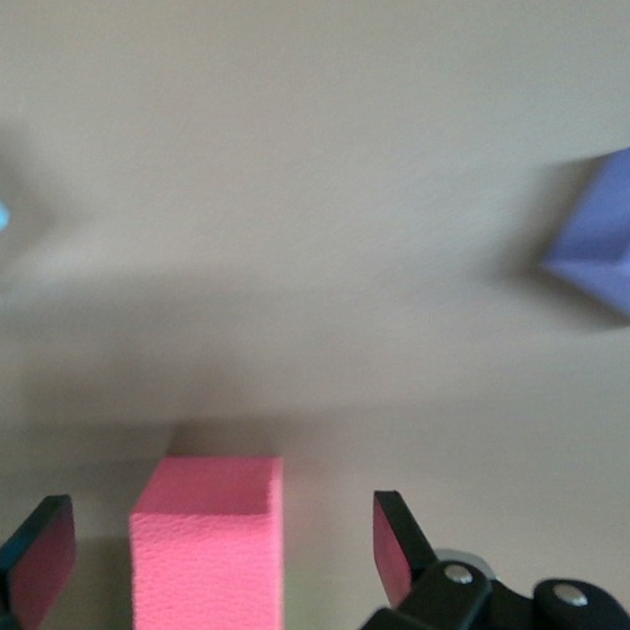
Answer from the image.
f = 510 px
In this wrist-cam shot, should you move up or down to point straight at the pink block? Move the hand down.
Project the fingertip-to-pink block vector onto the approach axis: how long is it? Roughly 2.7 centimeters ahead of the tips.
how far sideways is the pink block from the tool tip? 0.8 centimeters to the left, roughly.
